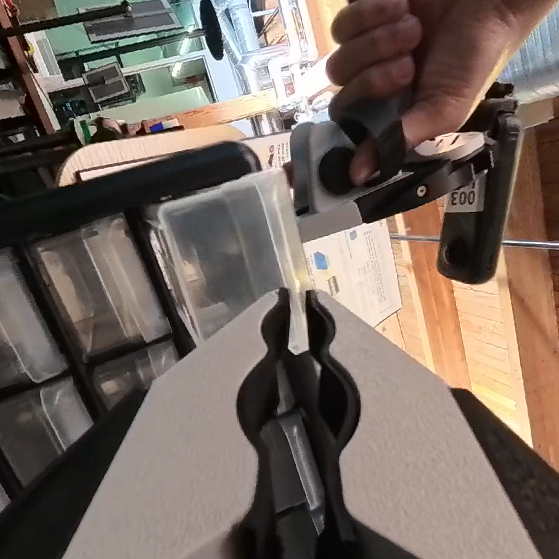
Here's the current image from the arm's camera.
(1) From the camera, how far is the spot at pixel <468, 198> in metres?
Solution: About 0.35 metres.
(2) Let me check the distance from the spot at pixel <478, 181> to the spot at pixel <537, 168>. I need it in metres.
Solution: Around 3.48 metres.
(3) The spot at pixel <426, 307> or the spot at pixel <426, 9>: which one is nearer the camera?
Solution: Going with the spot at pixel <426, 9>.
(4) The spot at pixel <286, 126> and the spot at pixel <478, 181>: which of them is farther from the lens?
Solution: It would be the spot at pixel <286, 126>.
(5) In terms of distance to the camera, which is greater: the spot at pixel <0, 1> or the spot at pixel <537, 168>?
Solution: The spot at pixel <537, 168> is the farther one.
